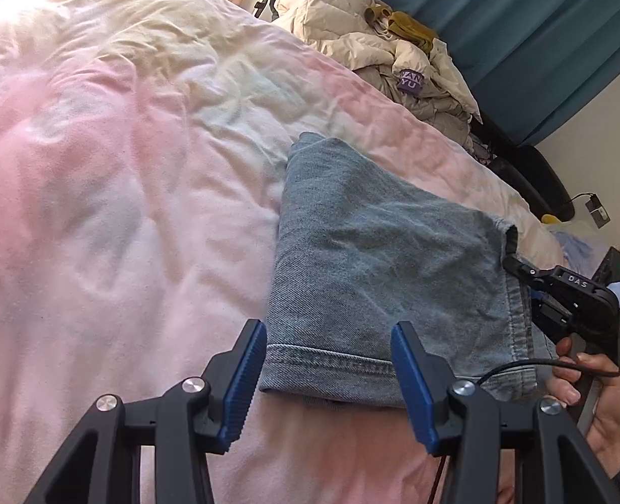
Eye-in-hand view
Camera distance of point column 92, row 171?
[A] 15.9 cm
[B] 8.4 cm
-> A
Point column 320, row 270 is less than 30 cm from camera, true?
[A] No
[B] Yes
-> B
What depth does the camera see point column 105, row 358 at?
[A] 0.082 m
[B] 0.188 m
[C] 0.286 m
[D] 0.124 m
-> D
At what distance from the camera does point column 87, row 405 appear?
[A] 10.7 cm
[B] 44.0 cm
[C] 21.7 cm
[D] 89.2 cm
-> A
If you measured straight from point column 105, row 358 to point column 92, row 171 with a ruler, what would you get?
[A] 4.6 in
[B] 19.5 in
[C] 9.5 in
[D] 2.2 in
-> A
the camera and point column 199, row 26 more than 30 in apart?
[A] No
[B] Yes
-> A
